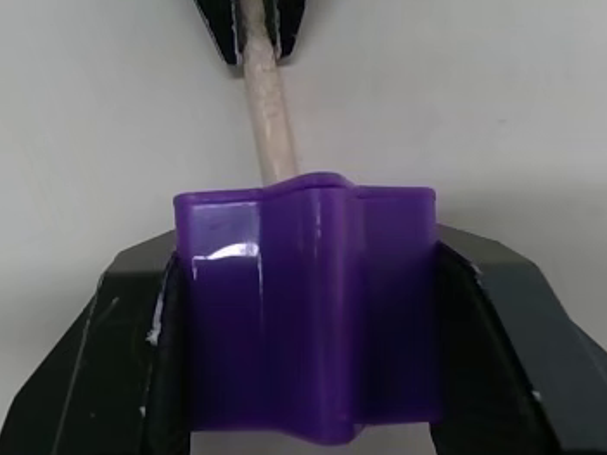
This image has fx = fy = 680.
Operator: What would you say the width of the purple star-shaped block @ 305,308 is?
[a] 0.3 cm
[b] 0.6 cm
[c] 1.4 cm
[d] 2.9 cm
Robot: d
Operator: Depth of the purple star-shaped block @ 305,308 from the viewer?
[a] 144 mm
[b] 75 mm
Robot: b
